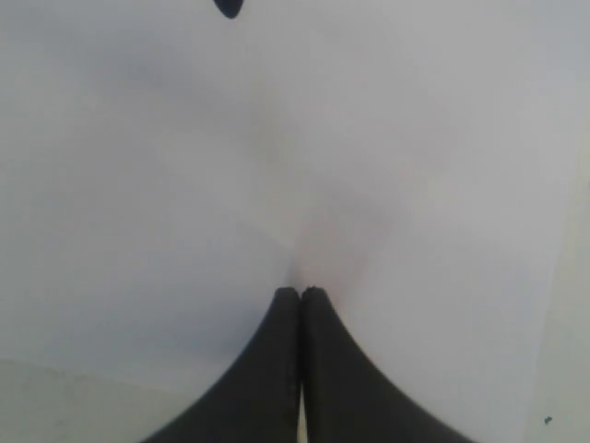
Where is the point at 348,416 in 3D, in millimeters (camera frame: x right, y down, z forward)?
(8, 31, 65)

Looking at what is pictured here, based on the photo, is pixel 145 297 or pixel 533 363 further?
pixel 533 363

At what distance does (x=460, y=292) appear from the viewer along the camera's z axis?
15.5 centimetres

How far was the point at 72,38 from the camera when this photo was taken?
122 millimetres

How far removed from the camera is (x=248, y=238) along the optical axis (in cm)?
13.3

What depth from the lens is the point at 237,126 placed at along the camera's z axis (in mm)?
135

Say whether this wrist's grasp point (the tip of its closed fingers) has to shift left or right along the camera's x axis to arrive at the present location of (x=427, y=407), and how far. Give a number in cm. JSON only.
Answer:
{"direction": "right", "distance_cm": 4.1}

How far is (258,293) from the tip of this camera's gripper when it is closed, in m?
0.02

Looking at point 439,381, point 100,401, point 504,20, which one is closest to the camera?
point 100,401

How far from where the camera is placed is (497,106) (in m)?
0.17

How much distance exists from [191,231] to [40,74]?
0.06m

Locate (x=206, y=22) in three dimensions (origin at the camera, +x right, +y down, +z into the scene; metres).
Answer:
(-0.026, -0.052, 0.134)

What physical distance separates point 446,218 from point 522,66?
0.222 ft

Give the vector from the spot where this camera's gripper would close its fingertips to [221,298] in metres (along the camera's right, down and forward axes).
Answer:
(-0.022, -0.004, 0.009)

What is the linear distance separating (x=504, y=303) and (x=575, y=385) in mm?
45

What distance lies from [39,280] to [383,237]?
0.10m

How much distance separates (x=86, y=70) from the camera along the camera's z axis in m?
0.12

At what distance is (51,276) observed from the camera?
0.378ft

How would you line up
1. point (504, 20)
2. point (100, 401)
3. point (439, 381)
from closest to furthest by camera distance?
point (100, 401)
point (439, 381)
point (504, 20)

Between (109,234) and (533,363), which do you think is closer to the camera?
(109,234)

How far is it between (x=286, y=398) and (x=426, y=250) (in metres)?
0.10

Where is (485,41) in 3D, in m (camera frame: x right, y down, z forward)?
(0.070, -0.058, 0.168)

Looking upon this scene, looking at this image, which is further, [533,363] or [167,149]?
[533,363]

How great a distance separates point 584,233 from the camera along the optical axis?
176mm

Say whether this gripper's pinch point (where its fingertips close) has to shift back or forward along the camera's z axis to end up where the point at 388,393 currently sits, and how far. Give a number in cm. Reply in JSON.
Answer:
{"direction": "back", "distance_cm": 4.8}

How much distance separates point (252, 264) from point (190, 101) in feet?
0.17

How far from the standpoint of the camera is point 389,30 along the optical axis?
0.508ft
